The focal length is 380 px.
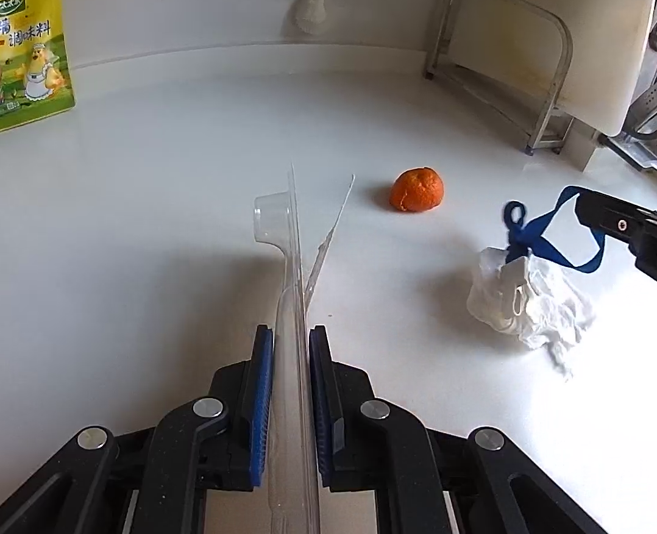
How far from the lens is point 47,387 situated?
138 mm

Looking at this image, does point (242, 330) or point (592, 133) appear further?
point (592, 133)

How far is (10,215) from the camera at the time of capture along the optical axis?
0.663 feet

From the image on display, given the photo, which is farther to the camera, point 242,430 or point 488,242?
point 488,242

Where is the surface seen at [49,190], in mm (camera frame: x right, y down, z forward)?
(-215, -57, 226)

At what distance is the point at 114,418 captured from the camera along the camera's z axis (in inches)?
5.49

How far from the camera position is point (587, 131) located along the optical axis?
37.5 cm

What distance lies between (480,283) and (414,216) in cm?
8.1

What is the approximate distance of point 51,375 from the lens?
142 mm

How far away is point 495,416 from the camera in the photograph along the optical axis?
0.173 m

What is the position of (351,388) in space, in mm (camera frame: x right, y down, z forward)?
(6, 32, 94)

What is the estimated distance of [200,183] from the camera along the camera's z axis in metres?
0.257

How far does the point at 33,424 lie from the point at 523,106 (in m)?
0.547

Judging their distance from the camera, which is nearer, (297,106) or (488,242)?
(488,242)

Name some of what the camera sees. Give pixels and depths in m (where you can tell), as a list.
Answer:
- white counter [107,230]: 0.211 m
- clear plastic packaging [292,261]
- blue ribbon [540,245]
- crumpled white tissue [524,300]: 0.192 m

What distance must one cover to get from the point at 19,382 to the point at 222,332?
11.5 centimetres

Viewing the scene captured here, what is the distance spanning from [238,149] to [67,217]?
149 millimetres

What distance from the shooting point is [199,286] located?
19.8cm
